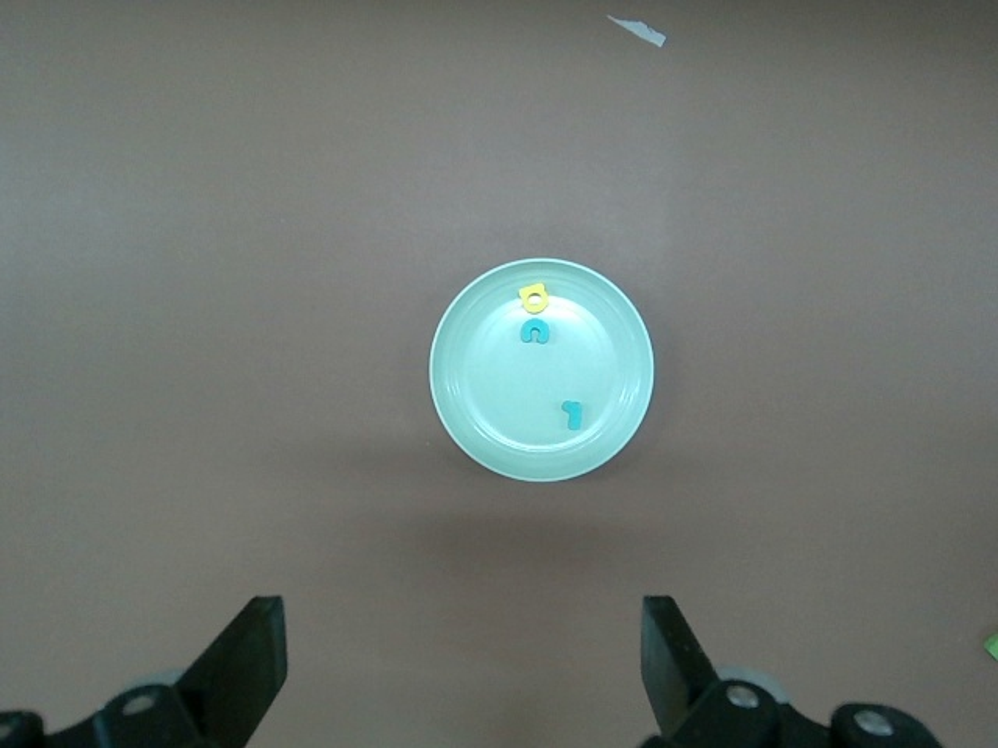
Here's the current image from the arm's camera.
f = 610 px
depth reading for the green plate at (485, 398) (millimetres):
556
